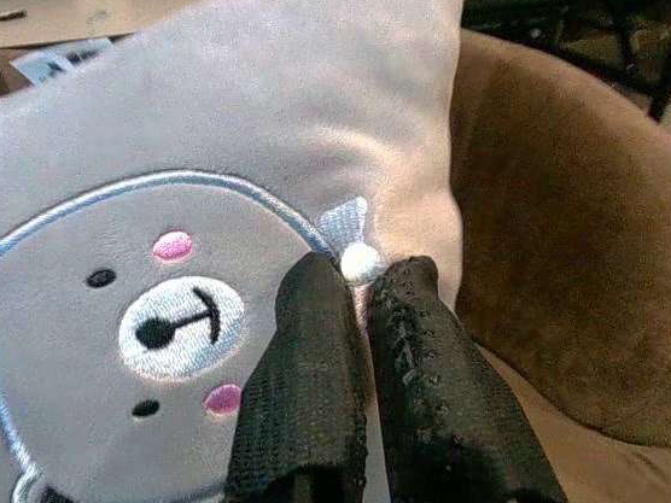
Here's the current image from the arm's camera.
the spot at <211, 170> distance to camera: 11.6cm
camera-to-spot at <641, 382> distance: 46.4cm
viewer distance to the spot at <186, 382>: 10.9cm
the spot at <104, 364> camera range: 10.8cm
